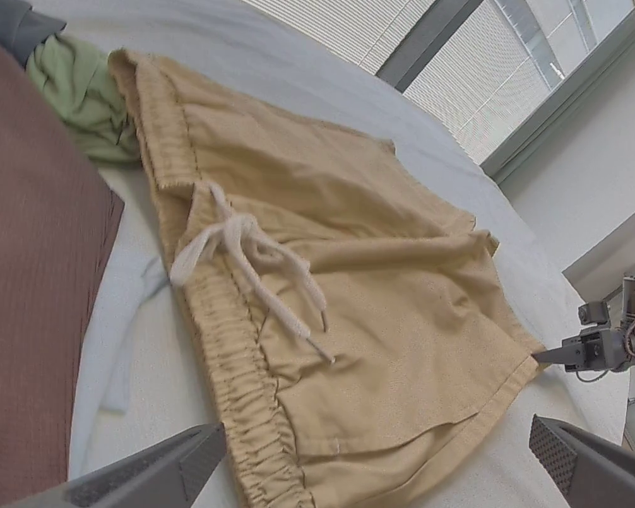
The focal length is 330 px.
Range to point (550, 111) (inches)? 60.9 in
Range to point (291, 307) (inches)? 7.7 in
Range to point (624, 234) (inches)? 61.7 in
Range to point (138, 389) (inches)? 5.3 in
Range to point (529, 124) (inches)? 65.1 in
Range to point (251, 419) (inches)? 5.5 in
